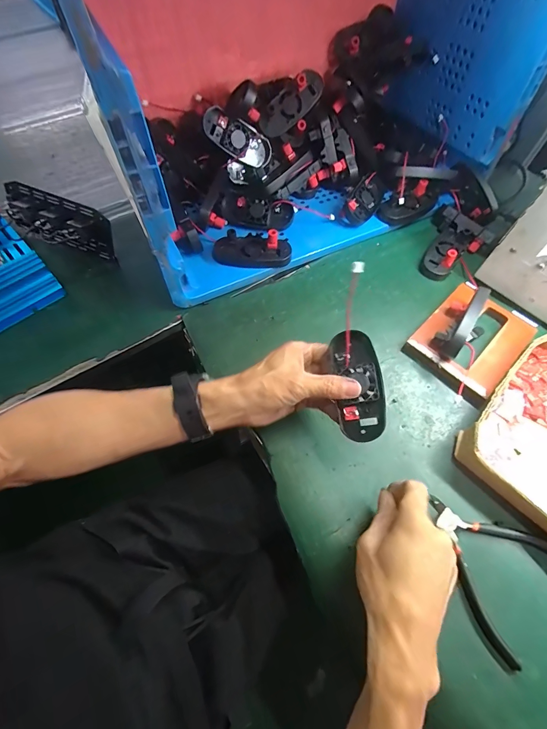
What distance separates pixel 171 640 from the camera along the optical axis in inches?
14.65

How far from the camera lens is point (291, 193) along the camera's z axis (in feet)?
1.862

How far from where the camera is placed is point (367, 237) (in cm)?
56.4

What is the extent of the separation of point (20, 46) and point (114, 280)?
38.46 inches

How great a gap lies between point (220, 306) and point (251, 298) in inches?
1.89

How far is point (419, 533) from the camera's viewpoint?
11.06 inches

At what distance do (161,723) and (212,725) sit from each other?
0.076m

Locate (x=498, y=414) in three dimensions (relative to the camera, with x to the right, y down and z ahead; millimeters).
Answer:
(280, 62, 423)

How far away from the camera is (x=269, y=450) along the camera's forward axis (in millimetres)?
410

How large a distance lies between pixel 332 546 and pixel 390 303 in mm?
345

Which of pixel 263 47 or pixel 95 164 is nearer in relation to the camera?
pixel 263 47

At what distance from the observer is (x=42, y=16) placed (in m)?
1.120

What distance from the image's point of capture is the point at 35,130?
73.2 cm

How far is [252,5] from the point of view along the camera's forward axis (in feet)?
1.605

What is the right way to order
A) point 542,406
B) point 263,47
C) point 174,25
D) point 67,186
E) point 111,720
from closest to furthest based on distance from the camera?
point 111,720
point 542,406
point 174,25
point 263,47
point 67,186

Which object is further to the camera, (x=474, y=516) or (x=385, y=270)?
(x=385, y=270)

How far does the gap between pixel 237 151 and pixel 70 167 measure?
14.84 inches

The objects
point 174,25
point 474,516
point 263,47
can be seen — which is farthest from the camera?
point 263,47

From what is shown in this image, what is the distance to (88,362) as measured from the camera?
18.16 inches

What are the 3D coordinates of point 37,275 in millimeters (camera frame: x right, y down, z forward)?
(-334, -125, 479)

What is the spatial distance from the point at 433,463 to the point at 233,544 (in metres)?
0.273

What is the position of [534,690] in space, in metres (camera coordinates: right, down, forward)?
(0.236, 0.295, 0.306)

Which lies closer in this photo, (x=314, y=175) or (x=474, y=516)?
(x=474, y=516)
